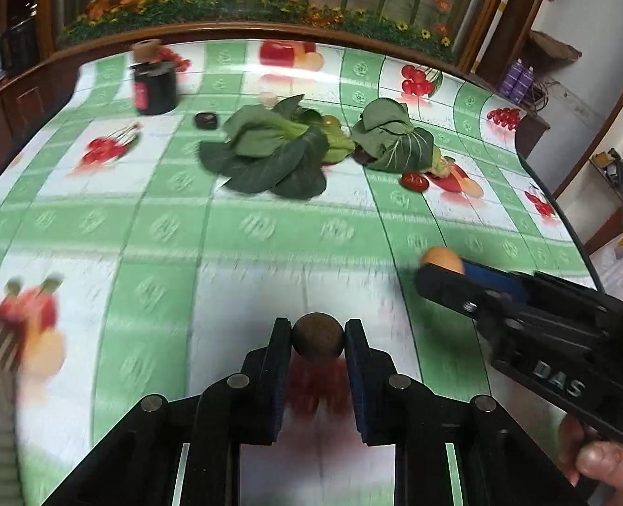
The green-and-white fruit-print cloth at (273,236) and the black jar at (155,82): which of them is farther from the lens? Depth comparison of the green-and-white fruit-print cloth at (273,236) and the black jar at (155,82): the farther is the black jar.
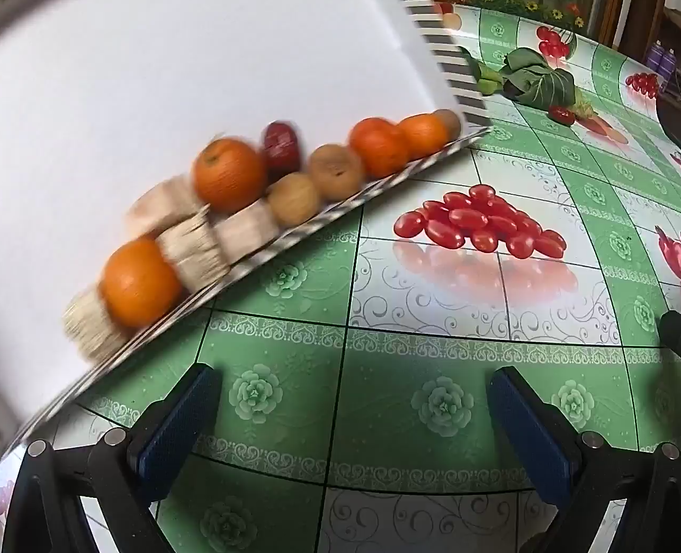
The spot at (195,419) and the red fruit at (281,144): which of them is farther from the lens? Depth comparison of the spot at (195,419) and the red fruit at (281,144): the farther is the red fruit at (281,144).
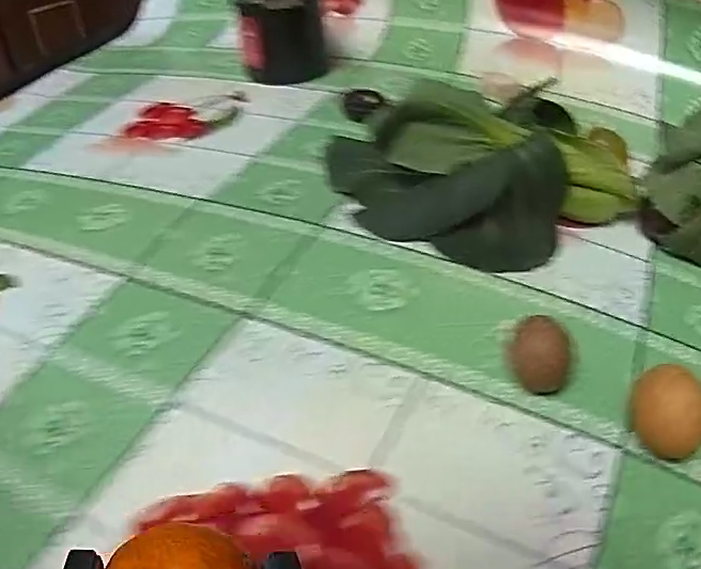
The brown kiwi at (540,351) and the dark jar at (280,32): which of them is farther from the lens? Depth comparison of the brown kiwi at (540,351) and the dark jar at (280,32): the farther is the dark jar.
